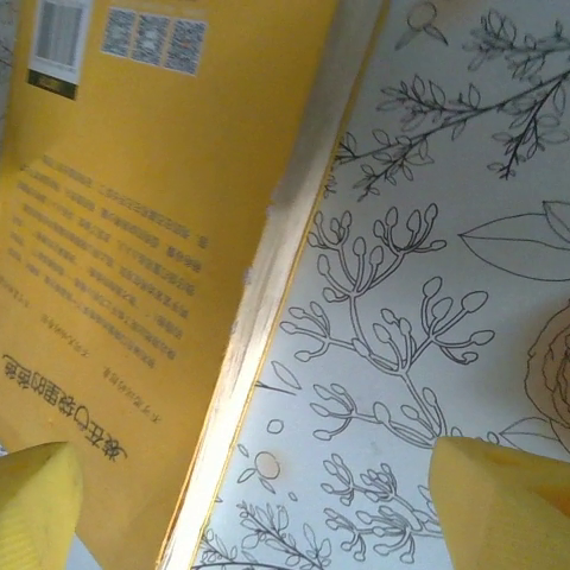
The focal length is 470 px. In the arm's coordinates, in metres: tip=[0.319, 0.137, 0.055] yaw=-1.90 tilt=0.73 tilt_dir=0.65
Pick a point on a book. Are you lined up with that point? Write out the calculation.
Book: pixel (153, 238)
Where the gripper would land, going straight down: (345, 405)
Offset right in the image ≈ -0.052 m
Offset up in the image ≈ 0.048 m
Image right, in the arm's axes = (cos(yaw), sin(yaw)) = (cos(-1.90), sin(-1.90)) = (-0.323, -0.946)
Image up, in the arm's axes = (-sin(yaw), cos(yaw)) = (0.946, -0.323)
Move = offset right × image right + offset up × image up = -0.052 × (-0.323, -0.946) + 0.048 × (0.946, -0.323) = (0.062, 0.034) m
Target = tip + move = (0.319, 0.137) + (0.062, 0.034) = (0.381, 0.171) m
Length of the move = √(0.062² + 0.034²) = 0.071 m
Lined up (within 0.02 m)? 0.071 ≥ 0.02, so no
